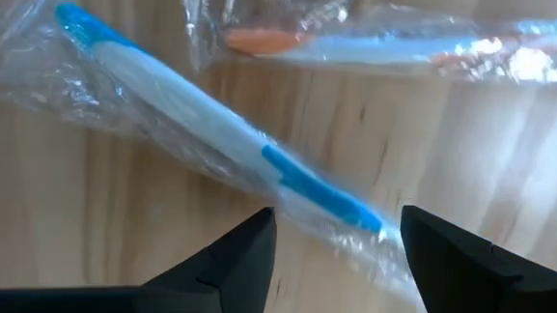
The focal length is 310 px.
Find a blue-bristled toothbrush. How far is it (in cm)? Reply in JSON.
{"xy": [165, 90], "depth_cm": 8.5}
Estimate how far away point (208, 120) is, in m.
0.09
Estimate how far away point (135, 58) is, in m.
0.08
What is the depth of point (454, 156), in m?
0.13
